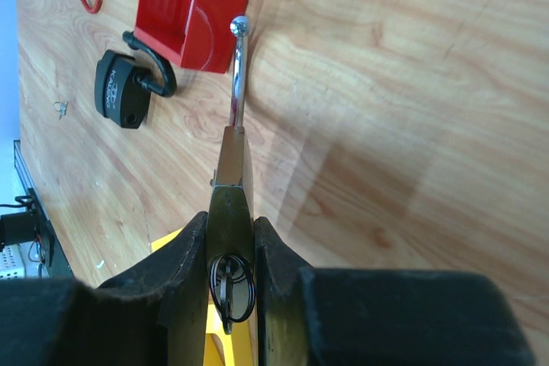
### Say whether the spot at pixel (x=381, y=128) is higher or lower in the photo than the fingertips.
higher

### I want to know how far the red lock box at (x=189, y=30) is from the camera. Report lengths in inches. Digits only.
6.7

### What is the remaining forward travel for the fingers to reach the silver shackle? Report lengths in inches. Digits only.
3.2

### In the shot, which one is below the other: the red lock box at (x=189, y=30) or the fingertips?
the fingertips

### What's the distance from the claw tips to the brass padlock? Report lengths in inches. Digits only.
1.5

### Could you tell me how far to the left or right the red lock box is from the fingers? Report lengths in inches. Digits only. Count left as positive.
+0.9

